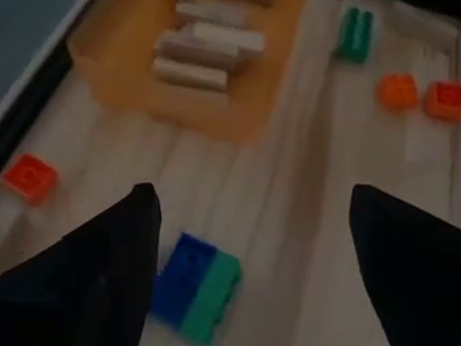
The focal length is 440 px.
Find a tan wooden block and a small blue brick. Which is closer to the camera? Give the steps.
Tan wooden block: pixel (181, 73), depth: about 42.2 cm
Small blue brick: pixel (181, 277), depth: about 32.2 cm
Compare the depths: 32.2 < 42.2
Closer: small blue brick
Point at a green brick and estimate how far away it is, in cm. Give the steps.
Pixel: (205, 314)
Edge pixels: (192, 341), (233, 257)
Span in the image = sqrt((233 - 192)^2 + (341 - 257)^2) = 93 px
Actual span: about 6.4 cm
Distance = focal length * actual span / span in the image = 440 * 6.4 / 93 = 30.3 cm
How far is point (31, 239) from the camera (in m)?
0.352
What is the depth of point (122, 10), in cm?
47.1
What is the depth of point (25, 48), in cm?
149.9
